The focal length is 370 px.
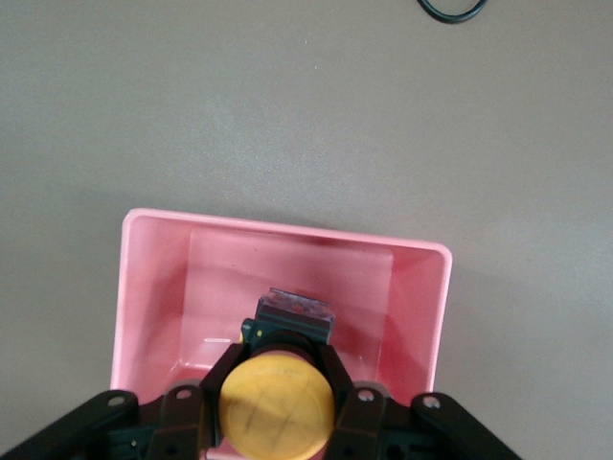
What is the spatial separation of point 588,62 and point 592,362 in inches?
7.45

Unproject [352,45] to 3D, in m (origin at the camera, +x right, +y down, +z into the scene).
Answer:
(0.027, -0.113, 0.223)

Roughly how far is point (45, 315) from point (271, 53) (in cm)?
21.5

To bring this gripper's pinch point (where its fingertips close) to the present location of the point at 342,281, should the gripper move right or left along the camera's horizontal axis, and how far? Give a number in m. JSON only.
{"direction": "right", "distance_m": 0.031}

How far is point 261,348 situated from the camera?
0.458 feet

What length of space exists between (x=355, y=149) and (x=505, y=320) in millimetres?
145

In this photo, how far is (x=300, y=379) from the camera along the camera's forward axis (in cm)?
12.0

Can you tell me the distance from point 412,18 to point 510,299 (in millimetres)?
185

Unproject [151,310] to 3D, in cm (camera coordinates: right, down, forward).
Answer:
(-7.9, 3.9, 18.4)

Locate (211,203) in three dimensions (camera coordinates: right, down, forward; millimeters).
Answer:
(-60, -17, 228)

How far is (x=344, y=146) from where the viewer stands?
0.227 metres

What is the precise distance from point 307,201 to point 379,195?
0.044 metres

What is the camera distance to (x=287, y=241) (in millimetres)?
226

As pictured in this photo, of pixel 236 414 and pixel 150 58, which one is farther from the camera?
pixel 150 58

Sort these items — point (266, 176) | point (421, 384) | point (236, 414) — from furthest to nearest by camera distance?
point (266, 176) > point (421, 384) > point (236, 414)

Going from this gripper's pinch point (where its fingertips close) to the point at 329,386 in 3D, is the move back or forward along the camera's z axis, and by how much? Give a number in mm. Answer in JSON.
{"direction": "back", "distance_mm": 38}

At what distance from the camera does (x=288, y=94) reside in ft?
0.736

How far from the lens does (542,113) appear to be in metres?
0.228

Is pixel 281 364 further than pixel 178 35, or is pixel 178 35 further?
pixel 178 35

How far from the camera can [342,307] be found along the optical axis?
0.230m

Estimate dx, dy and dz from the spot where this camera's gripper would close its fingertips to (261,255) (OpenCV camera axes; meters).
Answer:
(-0.018, -0.045, 0.063)

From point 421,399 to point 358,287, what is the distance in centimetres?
11.7

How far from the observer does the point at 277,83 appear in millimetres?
224

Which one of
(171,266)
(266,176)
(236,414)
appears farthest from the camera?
(266,176)

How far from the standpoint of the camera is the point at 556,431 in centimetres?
24.0

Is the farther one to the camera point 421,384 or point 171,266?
point 171,266

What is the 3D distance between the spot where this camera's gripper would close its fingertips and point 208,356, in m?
0.087
